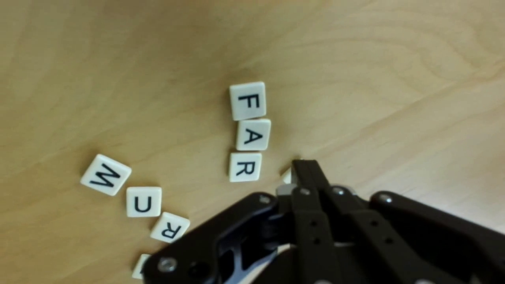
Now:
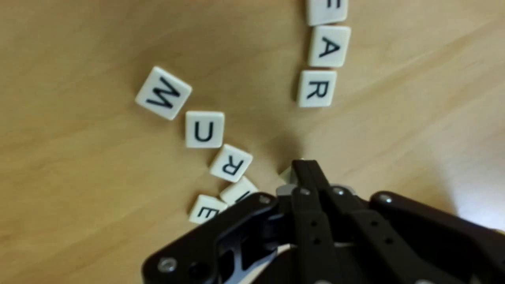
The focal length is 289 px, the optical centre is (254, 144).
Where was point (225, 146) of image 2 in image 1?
[163, 214]
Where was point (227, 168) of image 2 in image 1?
[166, 232]
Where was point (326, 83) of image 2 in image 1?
[253, 163]
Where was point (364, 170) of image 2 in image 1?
hidden
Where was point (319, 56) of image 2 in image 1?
[245, 143]
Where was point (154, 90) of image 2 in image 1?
[97, 173]
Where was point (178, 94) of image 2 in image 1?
[118, 176]
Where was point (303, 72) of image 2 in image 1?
[232, 155]
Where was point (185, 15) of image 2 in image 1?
[124, 115]
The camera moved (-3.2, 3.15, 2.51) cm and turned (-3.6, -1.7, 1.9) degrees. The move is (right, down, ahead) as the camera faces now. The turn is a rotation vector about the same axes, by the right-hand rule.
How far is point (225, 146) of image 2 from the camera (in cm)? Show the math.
In image 1: (163, 214)
Lens distortion: small
With the camera's turn undone = (163, 214) rotated by (3.6, 1.7, -1.9) degrees = (175, 197)
Disparity in y = 197 - 146 = 51 px
Pixels from centre = 197 - 144 = 53 px
Depth = (focal length * move down - pixels from centre * move ahead) / disparity = (289 * 3.15 - 53 * 2.51) / 51 = (910.35 - 133.03) / 51 = 777.32 / 51 = 15.2 cm
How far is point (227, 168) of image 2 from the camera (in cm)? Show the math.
In image 1: (166, 232)
Lens distortion: small
With the camera's turn undone = (166, 232) rotated by (3.6, 1.7, -1.9) degrees = (179, 215)
Disparity in x = 179 - 227 = -48 px
Pixels from centre = 179 - 254 = -75 px
Depth = (focal length * move right - pixels from centre * move ahead) / disparity = (289 * (-3.2) - (-75) * 2.51) / (-48) = (-924.8 - (-188.25)) / (-48) = -736.55 / (-48) = 15.3 cm
